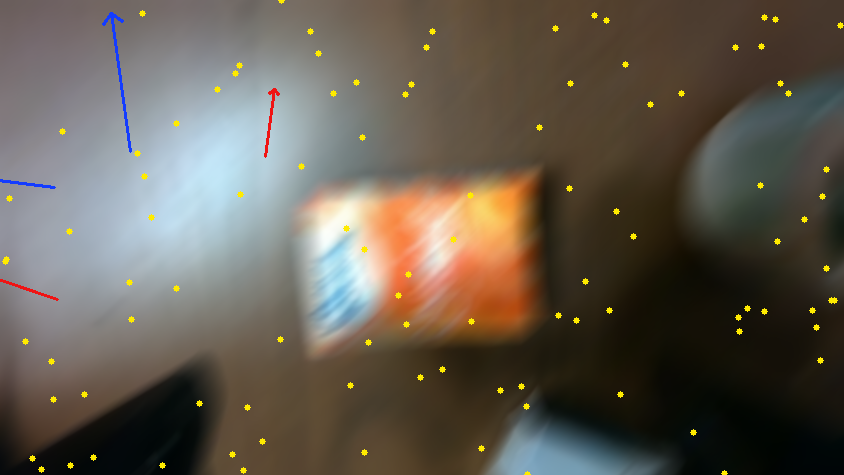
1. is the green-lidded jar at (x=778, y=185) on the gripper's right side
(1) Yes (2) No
1
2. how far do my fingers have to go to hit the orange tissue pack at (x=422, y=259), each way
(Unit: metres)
0.001 m to the right; 0.009 m up; 0.046 m forward
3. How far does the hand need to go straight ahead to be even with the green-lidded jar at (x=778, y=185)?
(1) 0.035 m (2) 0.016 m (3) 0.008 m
1
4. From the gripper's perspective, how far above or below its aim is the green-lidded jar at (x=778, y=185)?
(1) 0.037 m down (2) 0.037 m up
2
